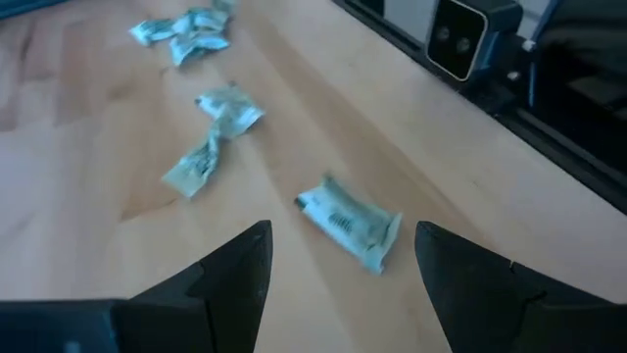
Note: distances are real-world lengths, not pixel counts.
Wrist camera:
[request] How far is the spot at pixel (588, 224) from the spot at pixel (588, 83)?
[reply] Approximately 0.386 m.
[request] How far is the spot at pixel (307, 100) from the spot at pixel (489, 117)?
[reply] Approximately 0.121 m.
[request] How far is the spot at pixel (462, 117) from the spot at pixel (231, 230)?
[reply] Approximately 0.157 m.
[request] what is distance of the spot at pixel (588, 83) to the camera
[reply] Approximately 0.418 m.
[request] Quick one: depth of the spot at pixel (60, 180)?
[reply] Approximately 0.207 m.
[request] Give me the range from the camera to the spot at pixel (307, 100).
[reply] Approximately 0.230 m.
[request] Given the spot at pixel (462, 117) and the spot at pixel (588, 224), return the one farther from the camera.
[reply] The spot at pixel (462, 117).
